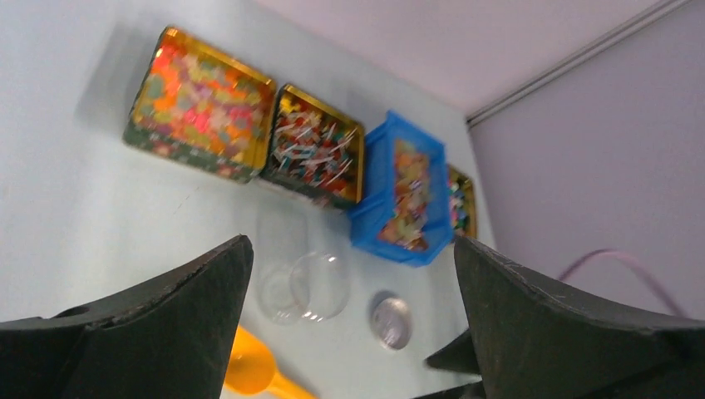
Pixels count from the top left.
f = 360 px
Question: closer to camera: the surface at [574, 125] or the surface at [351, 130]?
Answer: Between the surface at [574, 125] and the surface at [351, 130], the lens is nearest to the surface at [351, 130].

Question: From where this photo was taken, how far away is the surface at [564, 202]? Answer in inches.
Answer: The surface at [564, 202] appears at a camera distance of 34.8 inches.

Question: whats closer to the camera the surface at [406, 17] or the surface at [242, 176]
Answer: Between the surface at [406, 17] and the surface at [242, 176], the lens is nearest to the surface at [242, 176].

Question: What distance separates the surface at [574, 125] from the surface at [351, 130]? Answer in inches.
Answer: Taking depth into account, the surface at [574, 125] and the surface at [351, 130] are 23.7 inches apart.

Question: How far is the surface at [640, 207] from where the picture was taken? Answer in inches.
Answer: Measured from the camera, the surface at [640, 207] is 30.0 inches away.

